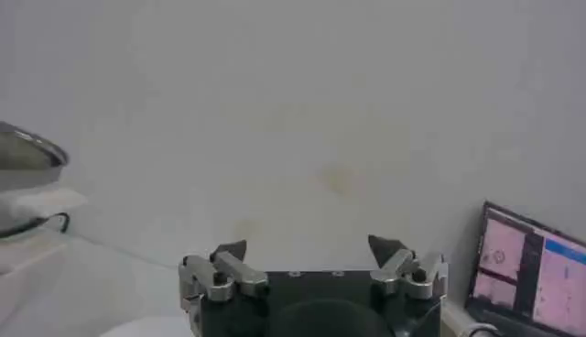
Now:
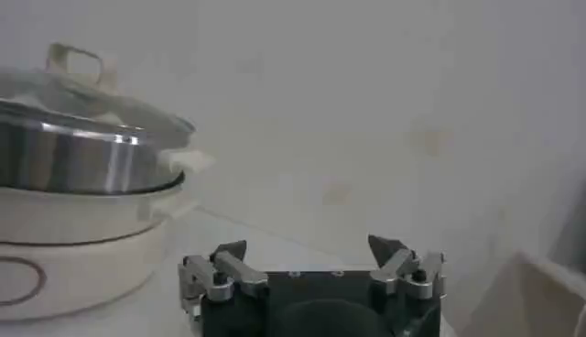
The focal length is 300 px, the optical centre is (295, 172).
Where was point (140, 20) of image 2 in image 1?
[33, 27]
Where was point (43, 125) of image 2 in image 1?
out of view
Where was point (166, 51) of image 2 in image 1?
[63, 66]
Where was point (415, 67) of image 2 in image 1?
[324, 109]
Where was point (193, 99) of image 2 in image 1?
[93, 120]
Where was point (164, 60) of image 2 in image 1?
[61, 75]
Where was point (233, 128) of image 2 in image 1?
[137, 155]
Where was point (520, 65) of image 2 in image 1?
[415, 117]
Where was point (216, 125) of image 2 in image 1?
[118, 150]
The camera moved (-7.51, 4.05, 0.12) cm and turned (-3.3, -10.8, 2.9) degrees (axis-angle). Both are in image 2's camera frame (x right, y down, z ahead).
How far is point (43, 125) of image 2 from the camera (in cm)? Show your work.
Same point in image 1: out of view, so can't triangulate
Depth by eye ≈ 25.3 cm
